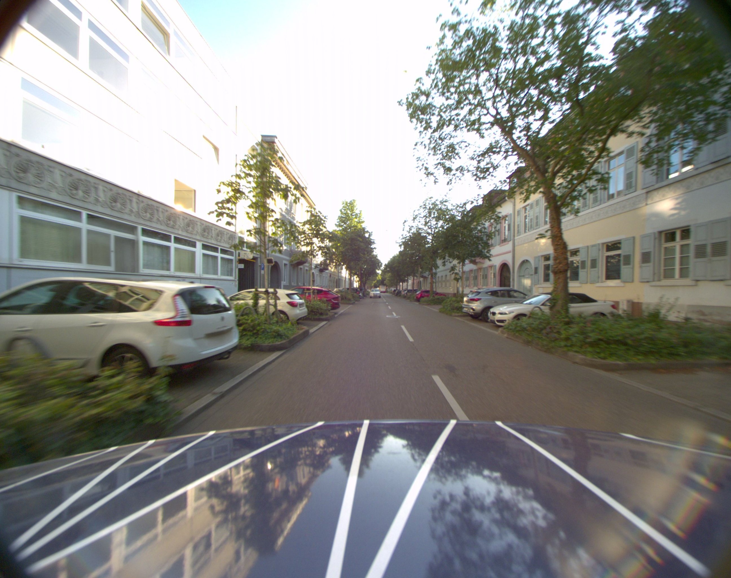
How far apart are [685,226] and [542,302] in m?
5.50

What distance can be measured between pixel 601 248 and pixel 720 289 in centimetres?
492

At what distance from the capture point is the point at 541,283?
17469 mm

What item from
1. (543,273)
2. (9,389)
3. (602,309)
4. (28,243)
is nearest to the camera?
(9,389)

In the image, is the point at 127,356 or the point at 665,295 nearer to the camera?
the point at 127,356

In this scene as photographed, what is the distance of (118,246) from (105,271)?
118 cm

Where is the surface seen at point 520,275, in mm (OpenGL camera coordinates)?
(12106, 1254, -20254)

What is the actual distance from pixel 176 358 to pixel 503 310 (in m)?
10.5

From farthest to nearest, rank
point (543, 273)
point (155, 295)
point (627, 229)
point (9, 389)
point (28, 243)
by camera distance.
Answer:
point (543, 273)
point (627, 229)
point (28, 243)
point (155, 295)
point (9, 389)

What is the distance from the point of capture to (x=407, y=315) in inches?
594

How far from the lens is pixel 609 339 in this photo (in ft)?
18.6

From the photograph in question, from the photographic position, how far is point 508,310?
10.0m

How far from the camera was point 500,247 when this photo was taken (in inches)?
914

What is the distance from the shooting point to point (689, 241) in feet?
30.0

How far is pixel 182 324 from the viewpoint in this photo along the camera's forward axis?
3.76 m

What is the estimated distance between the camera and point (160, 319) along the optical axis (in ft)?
12.0

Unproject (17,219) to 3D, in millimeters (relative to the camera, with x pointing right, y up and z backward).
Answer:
(-8925, 1830, -6551)

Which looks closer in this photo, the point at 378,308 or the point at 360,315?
the point at 360,315

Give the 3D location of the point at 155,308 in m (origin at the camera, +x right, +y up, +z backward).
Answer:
(-3.03, -0.24, -3.68)

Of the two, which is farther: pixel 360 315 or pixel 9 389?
pixel 360 315

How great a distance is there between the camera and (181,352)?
145 inches

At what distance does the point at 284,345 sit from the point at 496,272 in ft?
73.9

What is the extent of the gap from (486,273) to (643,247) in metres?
15.3
